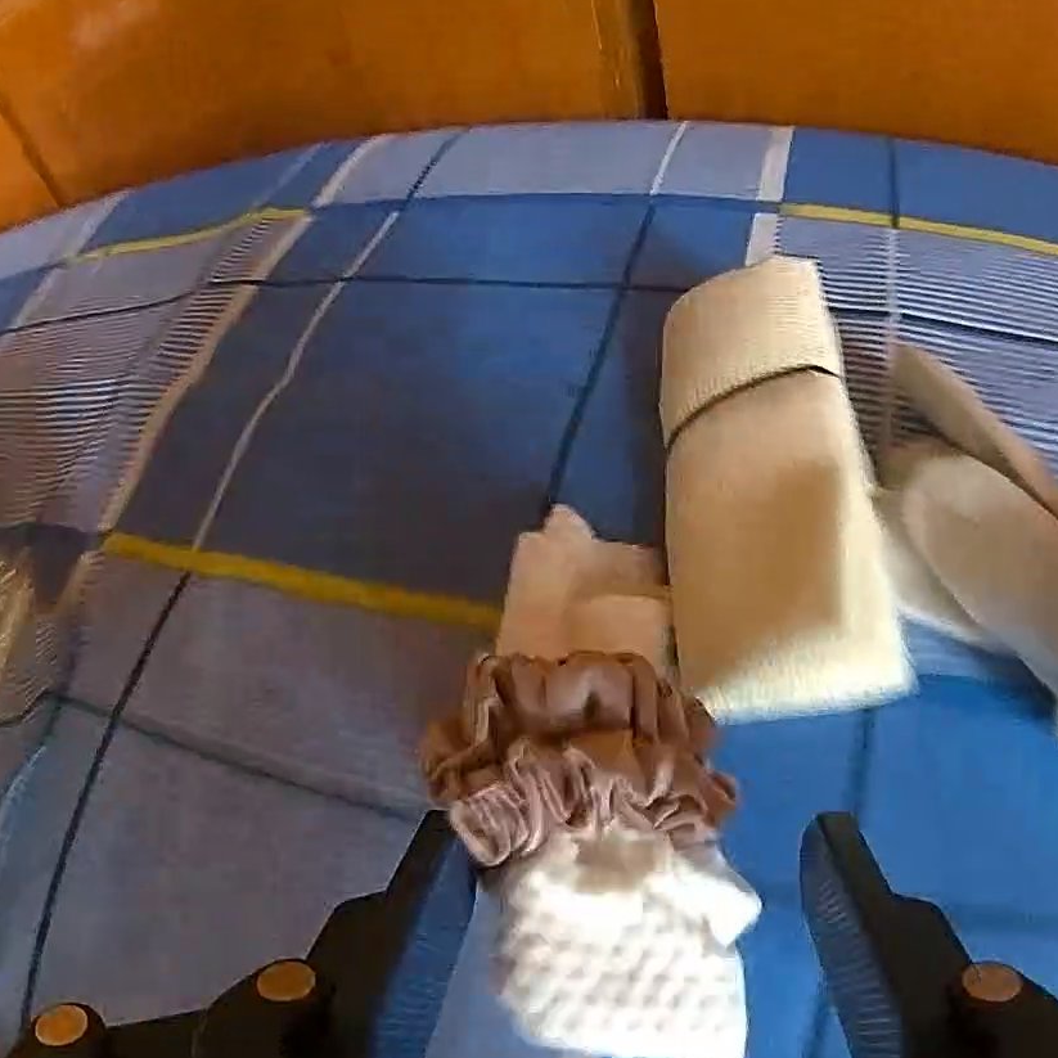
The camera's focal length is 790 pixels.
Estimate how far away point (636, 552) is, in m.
0.165
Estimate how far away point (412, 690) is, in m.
0.165
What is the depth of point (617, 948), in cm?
10.6
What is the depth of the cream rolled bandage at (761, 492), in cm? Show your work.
Real size ~ 4.2 cm
Edge pixels: (665, 511), (872, 471)
Apparent size = sqrt((872 - 665)**2 + (511 - 471)**2) = 211 px
Distance from the camera = focal length * real size / apparent size = 790 * 4.2 / 211 = 15.7 cm
